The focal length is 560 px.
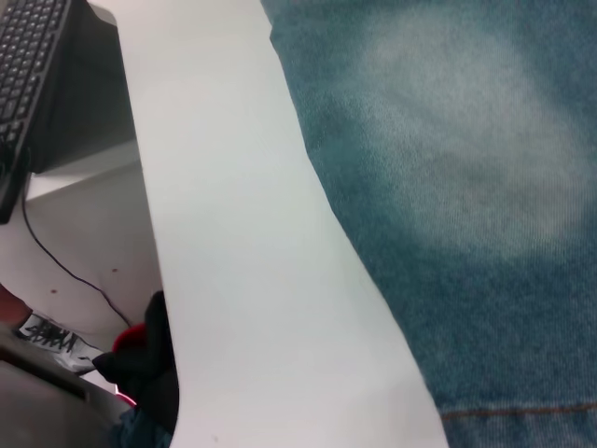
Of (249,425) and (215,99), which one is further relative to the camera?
(215,99)

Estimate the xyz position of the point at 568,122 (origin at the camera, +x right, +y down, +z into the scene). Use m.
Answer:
(0.120, -0.047, 0.259)

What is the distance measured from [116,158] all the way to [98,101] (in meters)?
0.083

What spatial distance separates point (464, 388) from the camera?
0.687 feet

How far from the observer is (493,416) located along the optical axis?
202mm

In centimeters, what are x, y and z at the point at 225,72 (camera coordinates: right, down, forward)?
(-5.1, -9.8, 36.4)

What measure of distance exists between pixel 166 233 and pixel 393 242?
0.125m

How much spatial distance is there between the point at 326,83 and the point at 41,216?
0.350 metres

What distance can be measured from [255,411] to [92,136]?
1.321 ft

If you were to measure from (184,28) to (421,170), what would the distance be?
23.1 cm

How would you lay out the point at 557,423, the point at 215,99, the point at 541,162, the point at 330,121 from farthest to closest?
the point at 215,99
the point at 330,121
the point at 541,162
the point at 557,423

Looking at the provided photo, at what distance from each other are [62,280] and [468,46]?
49.1 cm

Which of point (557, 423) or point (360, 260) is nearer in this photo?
point (557, 423)

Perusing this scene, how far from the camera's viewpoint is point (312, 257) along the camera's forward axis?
0.266 m

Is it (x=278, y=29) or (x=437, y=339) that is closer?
(x=437, y=339)

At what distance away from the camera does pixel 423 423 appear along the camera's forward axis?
211mm

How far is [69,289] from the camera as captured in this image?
0.632 m

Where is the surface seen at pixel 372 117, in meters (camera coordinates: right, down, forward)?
(0.035, -0.055, 0.288)

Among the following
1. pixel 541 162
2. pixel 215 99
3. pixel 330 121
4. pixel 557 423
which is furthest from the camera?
pixel 215 99

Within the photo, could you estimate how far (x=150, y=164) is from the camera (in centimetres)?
33.5

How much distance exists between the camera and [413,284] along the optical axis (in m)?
0.234

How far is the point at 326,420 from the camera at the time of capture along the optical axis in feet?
0.726

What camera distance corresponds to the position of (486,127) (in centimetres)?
27.0
